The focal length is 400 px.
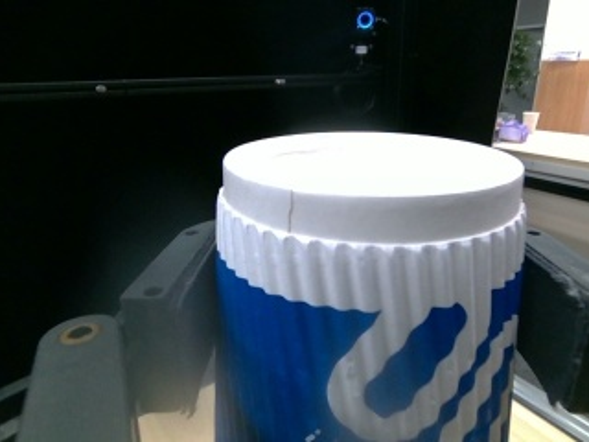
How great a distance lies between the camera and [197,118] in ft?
3.914

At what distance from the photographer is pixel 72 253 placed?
111.1 centimetres

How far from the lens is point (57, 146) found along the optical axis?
3.396 ft

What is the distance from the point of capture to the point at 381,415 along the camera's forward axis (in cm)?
6.6

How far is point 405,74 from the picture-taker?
1416mm

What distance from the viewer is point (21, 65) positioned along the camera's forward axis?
3.157 ft

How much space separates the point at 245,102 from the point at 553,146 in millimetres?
1203

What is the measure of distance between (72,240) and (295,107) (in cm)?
77.4

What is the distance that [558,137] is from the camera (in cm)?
166.8

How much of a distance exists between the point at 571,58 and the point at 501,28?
3.001 meters

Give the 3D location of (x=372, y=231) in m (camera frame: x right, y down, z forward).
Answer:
(0.012, 0.002, 0.061)

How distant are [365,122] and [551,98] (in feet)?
9.442

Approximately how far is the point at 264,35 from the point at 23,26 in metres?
0.609

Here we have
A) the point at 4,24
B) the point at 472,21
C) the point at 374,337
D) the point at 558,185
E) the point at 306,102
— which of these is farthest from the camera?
the point at 306,102

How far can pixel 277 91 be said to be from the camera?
129.8cm

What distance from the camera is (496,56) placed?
44.18 inches

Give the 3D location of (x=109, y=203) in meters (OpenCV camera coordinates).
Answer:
(-0.502, -0.048, 1.125)

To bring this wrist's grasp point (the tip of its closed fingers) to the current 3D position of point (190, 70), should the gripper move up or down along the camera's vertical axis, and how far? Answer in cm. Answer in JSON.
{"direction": "up", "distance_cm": 43.3}

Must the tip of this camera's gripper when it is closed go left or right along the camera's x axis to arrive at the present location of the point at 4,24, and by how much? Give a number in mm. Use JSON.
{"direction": "left", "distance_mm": 655}

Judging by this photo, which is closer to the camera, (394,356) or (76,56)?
(394,356)

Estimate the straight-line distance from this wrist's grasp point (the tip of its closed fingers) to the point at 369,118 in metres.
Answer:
1.491

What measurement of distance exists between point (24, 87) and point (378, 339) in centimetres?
116.2

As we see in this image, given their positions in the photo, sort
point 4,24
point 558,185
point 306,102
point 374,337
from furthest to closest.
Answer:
point 306,102
point 558,185
point 4,24
point 374,337

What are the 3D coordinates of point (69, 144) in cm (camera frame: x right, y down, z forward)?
(-56.6, -19.3, 104.6)

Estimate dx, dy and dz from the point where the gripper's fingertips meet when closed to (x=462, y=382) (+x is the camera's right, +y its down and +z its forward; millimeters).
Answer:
(12, 20, -44)

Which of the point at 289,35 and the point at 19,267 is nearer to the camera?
the point at 19,267
